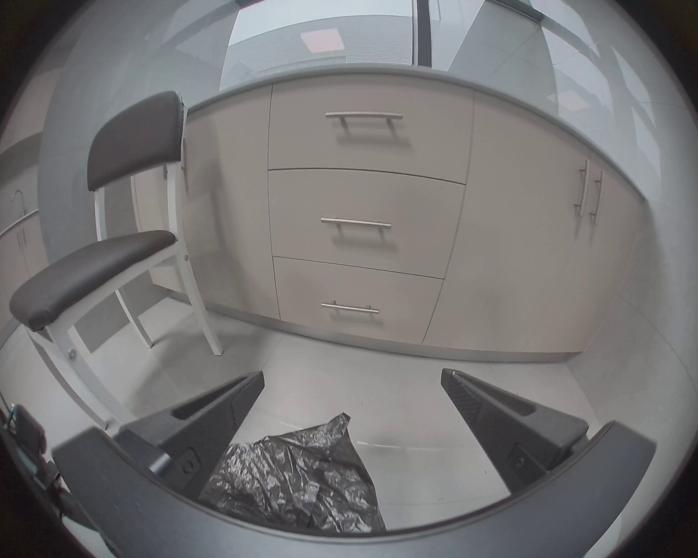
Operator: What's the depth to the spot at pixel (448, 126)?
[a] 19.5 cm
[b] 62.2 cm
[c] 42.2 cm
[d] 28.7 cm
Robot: d
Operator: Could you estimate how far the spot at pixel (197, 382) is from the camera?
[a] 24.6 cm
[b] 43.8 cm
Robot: b
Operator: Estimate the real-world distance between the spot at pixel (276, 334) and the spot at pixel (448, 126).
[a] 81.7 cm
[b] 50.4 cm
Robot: a
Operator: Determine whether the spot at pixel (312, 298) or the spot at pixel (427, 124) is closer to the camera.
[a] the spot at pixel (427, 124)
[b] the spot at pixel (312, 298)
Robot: a
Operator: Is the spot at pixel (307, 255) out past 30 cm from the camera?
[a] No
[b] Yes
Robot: b
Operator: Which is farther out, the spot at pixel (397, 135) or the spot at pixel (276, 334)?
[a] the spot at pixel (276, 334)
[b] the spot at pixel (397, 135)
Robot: a
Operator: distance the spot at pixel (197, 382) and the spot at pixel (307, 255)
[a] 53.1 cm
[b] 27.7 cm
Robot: a
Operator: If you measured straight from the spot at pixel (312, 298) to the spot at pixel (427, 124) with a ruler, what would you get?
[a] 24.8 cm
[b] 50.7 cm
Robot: b
